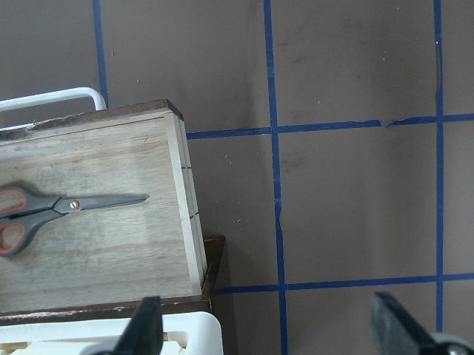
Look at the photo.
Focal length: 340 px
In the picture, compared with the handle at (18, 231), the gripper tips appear lower.
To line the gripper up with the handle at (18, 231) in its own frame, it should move 26.6cm to the left and 2.7cm down.
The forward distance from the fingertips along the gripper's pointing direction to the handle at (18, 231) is 22.8cm.
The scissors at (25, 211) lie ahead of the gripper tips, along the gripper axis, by 22.1cm.
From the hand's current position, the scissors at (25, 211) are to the left.
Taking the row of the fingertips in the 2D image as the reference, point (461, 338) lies below it.
